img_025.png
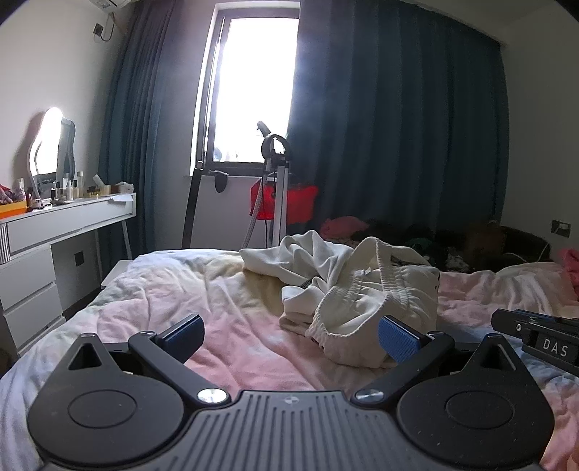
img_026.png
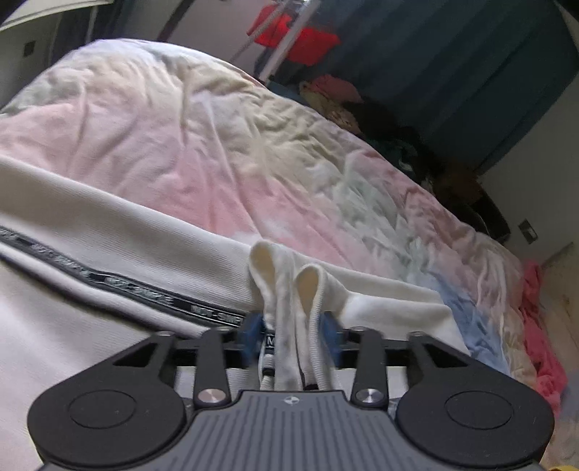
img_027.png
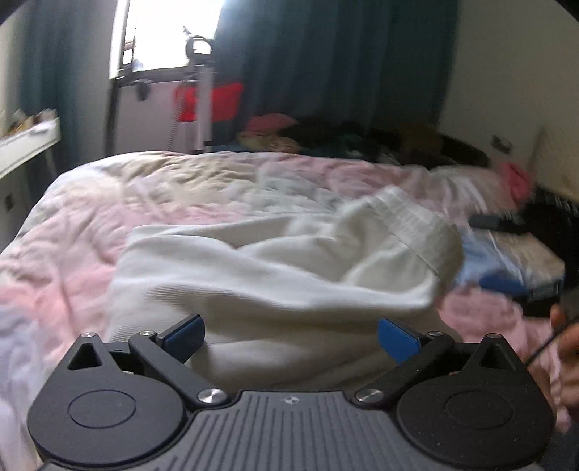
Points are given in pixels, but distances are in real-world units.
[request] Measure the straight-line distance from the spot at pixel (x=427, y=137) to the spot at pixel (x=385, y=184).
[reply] 1.24 metres.
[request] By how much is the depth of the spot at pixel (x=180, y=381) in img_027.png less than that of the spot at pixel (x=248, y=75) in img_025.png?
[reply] 1.53 metres.
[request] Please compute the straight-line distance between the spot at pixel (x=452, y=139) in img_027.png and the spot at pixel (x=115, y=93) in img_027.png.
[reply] 1.97 metres.
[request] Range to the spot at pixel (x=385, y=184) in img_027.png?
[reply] 0.64 metres.
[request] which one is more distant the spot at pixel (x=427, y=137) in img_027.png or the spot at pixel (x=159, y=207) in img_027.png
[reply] The spot at pixel (x=427, y=137) in img_027.png.
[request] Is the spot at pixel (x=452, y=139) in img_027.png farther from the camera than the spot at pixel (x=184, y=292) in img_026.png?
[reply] Yep.
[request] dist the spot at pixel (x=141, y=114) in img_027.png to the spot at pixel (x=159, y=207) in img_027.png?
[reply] 1.37 metres.
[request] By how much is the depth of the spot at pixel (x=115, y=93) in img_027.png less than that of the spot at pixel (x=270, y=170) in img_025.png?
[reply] 0.46 metres.
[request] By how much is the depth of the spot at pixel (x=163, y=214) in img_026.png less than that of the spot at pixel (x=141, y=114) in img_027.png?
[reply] 1.14 metres.
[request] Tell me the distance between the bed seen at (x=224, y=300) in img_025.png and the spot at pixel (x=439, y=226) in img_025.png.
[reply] 1.70 metres.
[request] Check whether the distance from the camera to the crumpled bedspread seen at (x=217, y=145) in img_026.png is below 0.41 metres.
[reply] Yep.
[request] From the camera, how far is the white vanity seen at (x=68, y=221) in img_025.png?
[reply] 0.96 metres.
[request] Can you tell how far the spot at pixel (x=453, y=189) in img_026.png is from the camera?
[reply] 1.45 metres.
